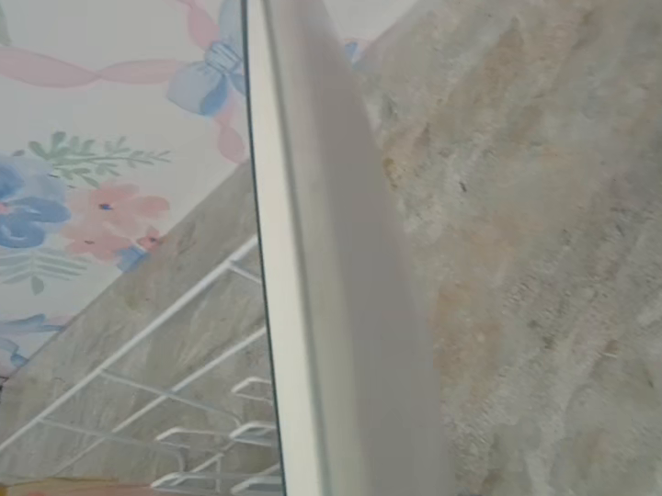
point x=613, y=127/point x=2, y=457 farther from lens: Point x=2, y=457
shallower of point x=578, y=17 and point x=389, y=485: Point x=389, y=485
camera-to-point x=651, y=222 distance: 0.283 meters
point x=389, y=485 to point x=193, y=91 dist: 0.546 meters
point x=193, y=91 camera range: 0.577 meters
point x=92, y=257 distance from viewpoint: 0.773 meters
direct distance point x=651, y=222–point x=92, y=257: 0.649 meters
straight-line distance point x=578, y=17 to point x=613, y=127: 0.081 meters
